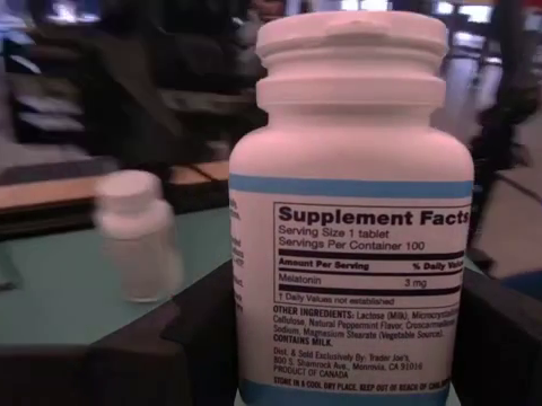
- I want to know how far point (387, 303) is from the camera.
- I'd estimate 6.6cm.
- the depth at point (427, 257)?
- 6.5cm or so.
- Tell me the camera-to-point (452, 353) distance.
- Estimated at 7.1cm.
